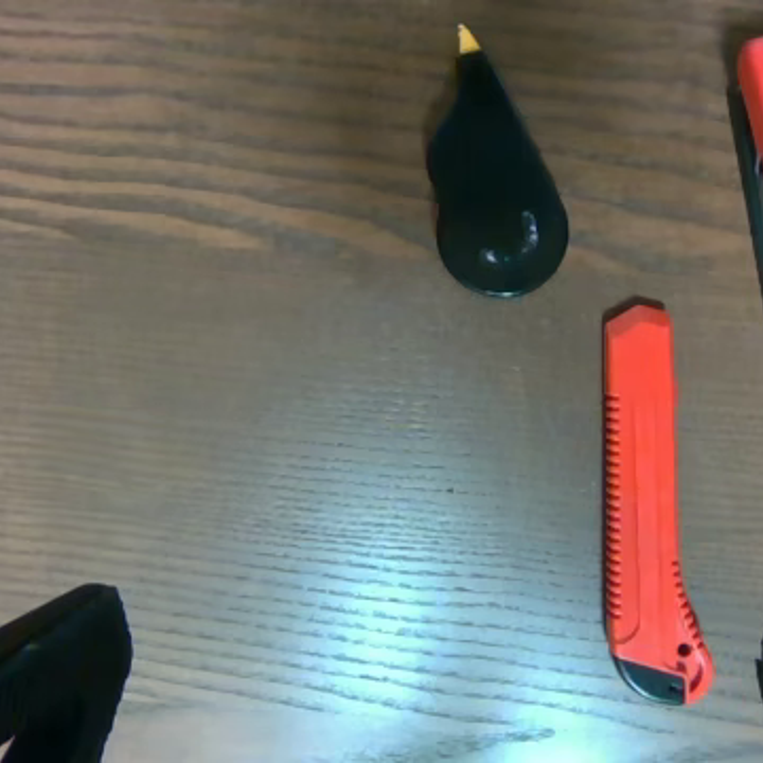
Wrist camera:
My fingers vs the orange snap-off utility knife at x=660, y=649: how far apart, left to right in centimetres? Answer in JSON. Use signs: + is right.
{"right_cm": 8.1}
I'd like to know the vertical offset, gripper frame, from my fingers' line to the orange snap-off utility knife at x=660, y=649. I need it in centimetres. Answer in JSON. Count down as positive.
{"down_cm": 12.8}
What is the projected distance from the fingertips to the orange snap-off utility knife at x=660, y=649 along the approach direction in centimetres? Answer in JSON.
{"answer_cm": 11.3}
